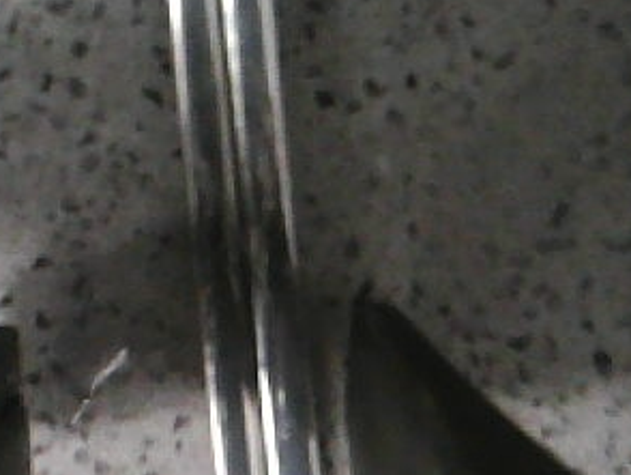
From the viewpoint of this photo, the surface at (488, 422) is 9.4 cm away.
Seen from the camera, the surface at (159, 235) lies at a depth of 12.3 cm.
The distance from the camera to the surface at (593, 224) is 12.9 cm.
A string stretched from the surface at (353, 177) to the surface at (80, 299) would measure 3.5 cm.
